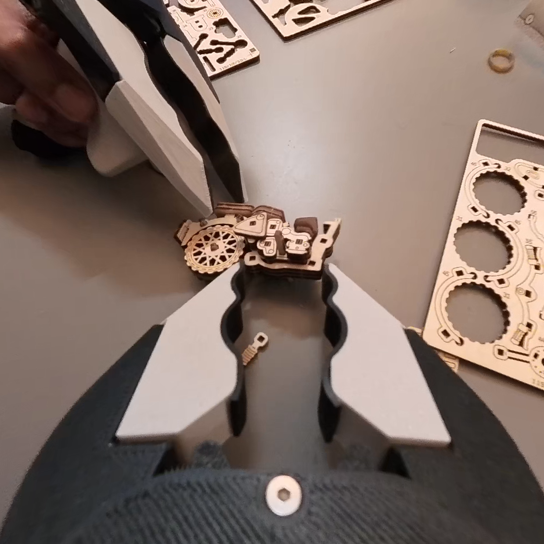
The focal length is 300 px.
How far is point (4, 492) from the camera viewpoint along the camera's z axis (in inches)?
5.53

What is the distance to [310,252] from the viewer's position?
146mm

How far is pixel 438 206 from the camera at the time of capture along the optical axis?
0.604ft

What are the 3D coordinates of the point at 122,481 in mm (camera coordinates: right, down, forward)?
(-27, 39, 54)

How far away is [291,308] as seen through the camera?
0.543 feet

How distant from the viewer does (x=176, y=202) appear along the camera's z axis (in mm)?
201

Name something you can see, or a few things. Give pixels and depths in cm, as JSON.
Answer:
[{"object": "wooden model", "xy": [257, 243], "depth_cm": 15.4}, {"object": "punched sheet", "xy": [528, 263], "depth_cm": 16.1}]

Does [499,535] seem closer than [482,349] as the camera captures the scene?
Yes

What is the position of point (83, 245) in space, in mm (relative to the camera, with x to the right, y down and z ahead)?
(-116, -15, 194)

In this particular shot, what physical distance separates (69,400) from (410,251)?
8.06 inches

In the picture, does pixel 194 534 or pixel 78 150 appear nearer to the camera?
pixel 194 534

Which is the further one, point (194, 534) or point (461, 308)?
point (461, 308)

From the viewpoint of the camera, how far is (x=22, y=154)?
0.749 ft

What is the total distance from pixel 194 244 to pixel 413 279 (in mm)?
126

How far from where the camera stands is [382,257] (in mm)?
174

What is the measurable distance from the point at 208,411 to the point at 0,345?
172 millimetres

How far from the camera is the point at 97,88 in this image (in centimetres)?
13.9

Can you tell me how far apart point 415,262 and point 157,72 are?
0.600ft
